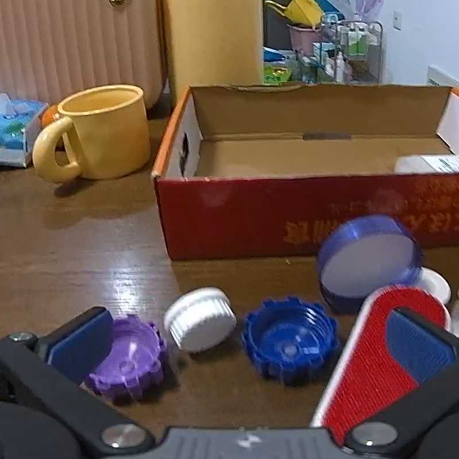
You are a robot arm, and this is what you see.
> What's the white ribbed plastic cap seen at (200, 318)'s width? Roughly is fine. Tell me briefly.
I'd estimate 4 centimetres.
> Which of the yellow ceramic mug seen at (101, 123) and the white ribbed plastic cap seen at (200, 318) is at the front, depth-wise? Tell me briefly.
That's the white ribbed plastic cap.
